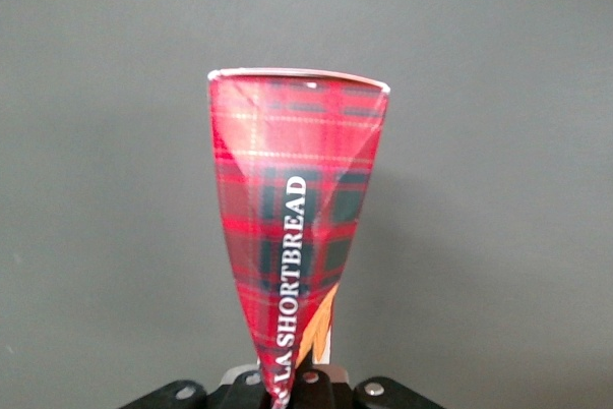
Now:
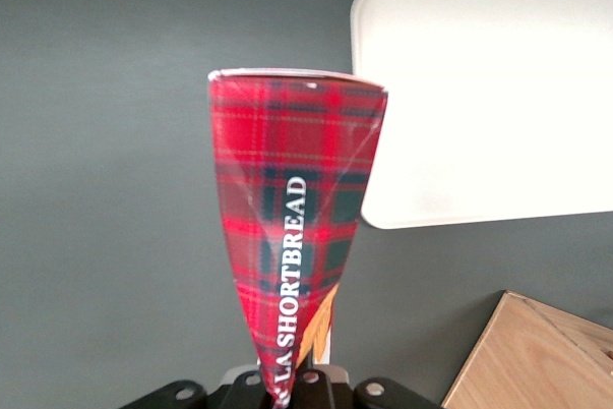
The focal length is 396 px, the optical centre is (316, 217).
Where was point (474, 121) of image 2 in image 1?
out of view
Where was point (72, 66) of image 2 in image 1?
out of view
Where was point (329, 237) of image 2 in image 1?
moved
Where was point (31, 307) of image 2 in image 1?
[162, 129]
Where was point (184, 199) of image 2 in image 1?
[429, 68]
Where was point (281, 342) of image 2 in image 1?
moved
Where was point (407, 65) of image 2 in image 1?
out of view
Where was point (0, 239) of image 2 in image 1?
[174, 22]
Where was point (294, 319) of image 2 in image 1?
moved
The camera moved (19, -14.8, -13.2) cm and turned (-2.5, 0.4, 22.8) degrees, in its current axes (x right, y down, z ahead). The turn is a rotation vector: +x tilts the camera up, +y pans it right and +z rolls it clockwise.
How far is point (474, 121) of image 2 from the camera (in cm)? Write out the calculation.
Same point in image 1: out of view, so can't triangulate
Depth ≈ 45.2 cm
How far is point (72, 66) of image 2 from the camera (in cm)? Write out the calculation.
Same point in image 1: out of view, so can't triangulate
Depth ≈ 41.4 cm
